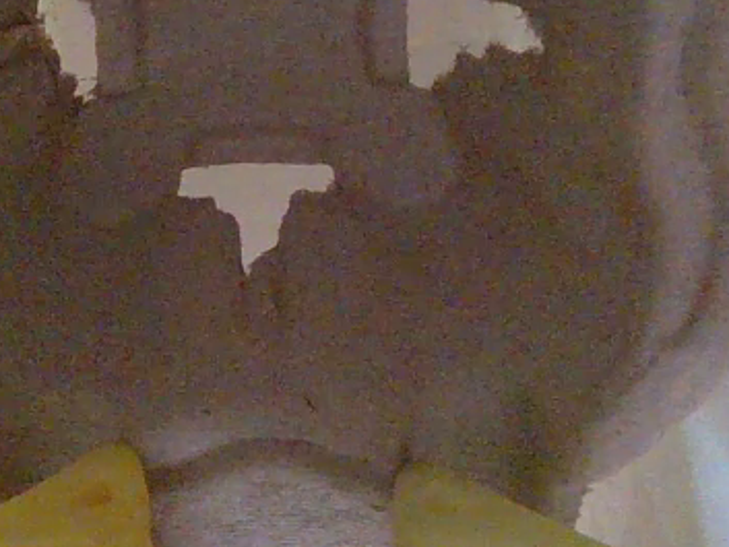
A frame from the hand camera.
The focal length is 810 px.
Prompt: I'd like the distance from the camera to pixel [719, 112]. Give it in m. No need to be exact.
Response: 0.08 metres from the camera.

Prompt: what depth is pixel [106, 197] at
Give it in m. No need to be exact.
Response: It's about 0.11 metres away.

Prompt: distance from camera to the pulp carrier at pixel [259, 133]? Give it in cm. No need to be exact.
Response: Roughly 11 centimetres.

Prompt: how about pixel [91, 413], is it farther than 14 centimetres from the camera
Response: No

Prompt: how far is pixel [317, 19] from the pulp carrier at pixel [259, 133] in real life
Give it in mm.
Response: Roughly 17 millimetres in a straight line.

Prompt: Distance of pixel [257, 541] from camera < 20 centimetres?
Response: Yes

